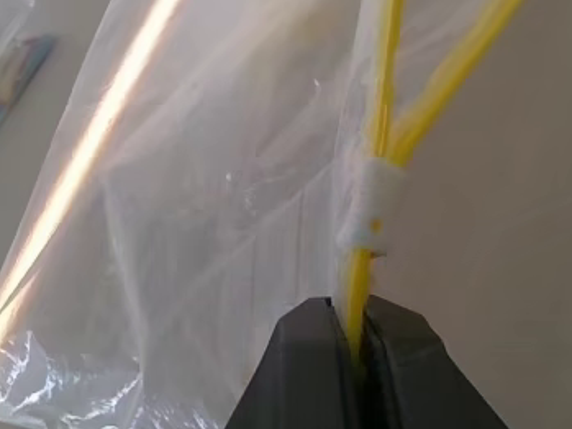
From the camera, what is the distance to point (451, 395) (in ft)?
0.230

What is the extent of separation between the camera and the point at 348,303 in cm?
8.5

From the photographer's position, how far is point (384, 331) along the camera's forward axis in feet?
0.259

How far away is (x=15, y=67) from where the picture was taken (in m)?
0.393

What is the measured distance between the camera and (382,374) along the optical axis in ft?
0.241
